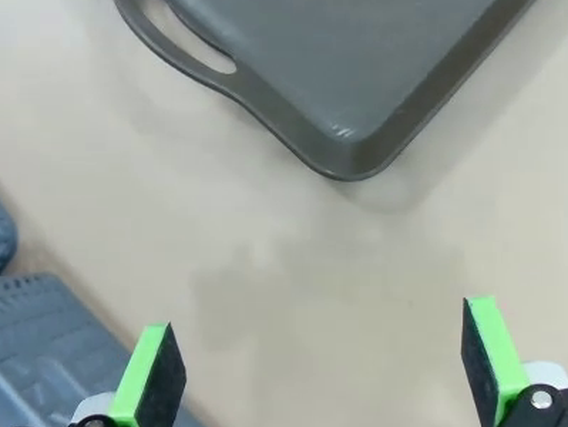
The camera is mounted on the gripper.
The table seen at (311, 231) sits 0.305 m from the camera.
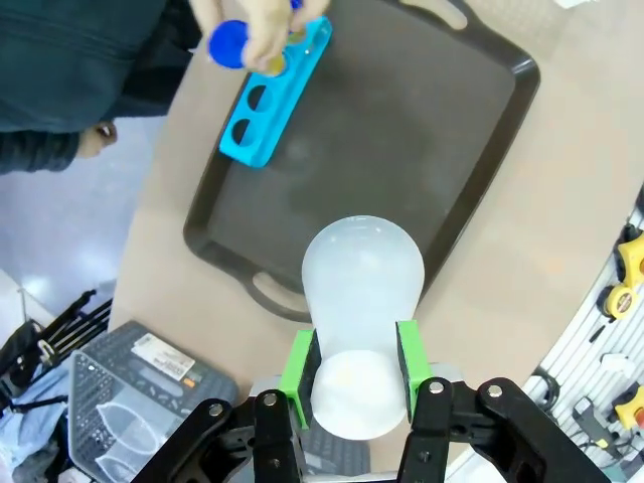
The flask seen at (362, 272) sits 0.191 m from the camera.
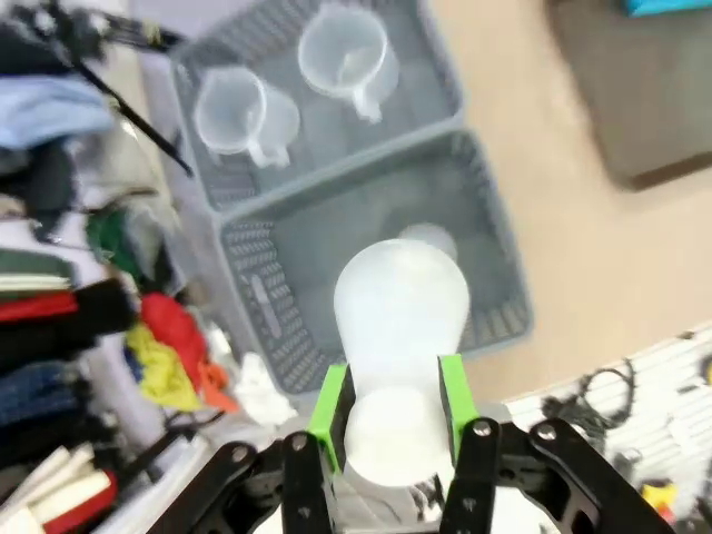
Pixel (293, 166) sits 0.529 m from the camera.
